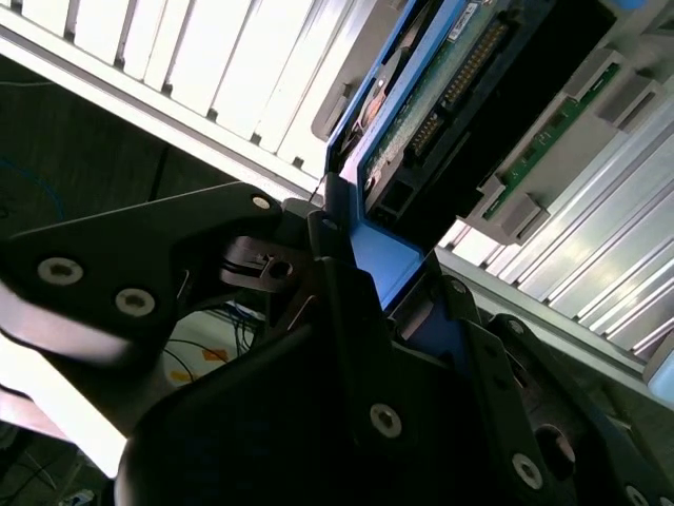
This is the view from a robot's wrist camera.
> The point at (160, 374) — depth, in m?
About 0.071 m.
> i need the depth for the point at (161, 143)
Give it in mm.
About 1217 mm.
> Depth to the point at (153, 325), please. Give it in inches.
About 2.6 in.
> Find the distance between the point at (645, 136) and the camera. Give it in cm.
About 31.9 cm.
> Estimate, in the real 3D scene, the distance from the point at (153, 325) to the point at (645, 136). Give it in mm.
About 382 mm.
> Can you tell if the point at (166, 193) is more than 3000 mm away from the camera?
No.
